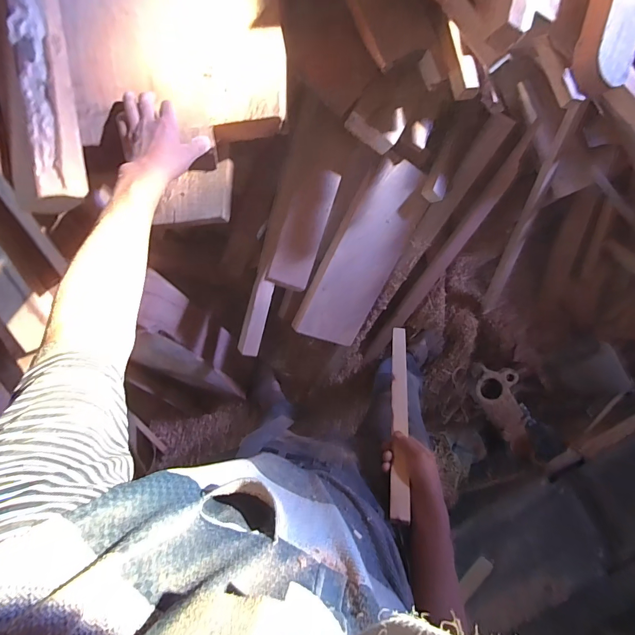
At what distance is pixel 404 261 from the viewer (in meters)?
1.074

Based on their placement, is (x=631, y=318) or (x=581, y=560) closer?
(x=581, y=560)

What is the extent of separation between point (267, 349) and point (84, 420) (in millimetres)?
1046

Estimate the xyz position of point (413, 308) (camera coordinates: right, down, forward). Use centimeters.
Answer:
(30.8, -2.7, 119.0)

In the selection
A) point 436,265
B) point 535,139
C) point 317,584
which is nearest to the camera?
point 317,584

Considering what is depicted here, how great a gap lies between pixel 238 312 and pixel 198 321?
132 mm

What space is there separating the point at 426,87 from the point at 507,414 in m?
0.791

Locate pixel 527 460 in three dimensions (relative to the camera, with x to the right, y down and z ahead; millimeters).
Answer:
(465, 316, 817)

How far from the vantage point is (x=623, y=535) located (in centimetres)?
76.7

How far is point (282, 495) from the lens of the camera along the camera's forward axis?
15.72 inches

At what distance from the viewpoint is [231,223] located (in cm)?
99.5

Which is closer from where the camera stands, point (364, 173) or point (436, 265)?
point (364, 173)

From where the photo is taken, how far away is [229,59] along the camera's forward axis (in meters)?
0.699

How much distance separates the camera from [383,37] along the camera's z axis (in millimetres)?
815

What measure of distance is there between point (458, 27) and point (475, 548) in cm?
108.4

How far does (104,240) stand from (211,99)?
407mm

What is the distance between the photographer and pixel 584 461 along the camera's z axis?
30.29 inches

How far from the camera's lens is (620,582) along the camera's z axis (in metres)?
0.770

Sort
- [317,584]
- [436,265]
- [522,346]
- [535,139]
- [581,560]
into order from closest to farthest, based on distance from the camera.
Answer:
[317,584]
[581,560]
[535,139]
[436,265]
[522,346]

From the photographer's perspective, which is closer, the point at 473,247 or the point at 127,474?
the point at 127,474

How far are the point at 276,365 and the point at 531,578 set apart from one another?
899 mm

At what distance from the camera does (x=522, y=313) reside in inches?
51.81

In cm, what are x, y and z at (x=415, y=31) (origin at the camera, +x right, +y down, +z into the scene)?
(20.9, -61.1, 78.8)
